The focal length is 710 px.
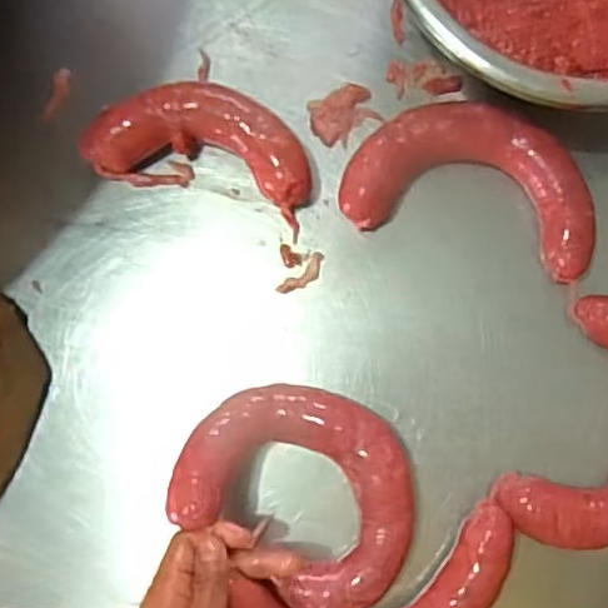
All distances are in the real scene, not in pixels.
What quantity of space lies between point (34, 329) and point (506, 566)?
387 millimetres

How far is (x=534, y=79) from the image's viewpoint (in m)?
0.460

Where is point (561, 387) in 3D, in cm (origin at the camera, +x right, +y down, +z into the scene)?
(20.6, 6.7, 53.5)

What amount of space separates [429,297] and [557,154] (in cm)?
14.6

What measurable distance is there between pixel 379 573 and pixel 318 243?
9.83 inches

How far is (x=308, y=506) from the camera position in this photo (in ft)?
2.551

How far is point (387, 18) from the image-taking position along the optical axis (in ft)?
1.916

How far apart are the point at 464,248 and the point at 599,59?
17.8 cm

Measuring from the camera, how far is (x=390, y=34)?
582mm

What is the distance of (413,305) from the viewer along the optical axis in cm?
55.3

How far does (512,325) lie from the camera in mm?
545

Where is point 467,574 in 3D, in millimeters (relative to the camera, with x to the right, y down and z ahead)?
(119, 194, 488)

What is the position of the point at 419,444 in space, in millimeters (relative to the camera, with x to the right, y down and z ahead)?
(93, 110, 540)

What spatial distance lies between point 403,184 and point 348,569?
0.931ft

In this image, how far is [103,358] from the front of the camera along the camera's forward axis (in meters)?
0.580

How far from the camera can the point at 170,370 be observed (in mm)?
580

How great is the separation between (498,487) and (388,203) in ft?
0.751

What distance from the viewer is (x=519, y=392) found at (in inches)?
21.16
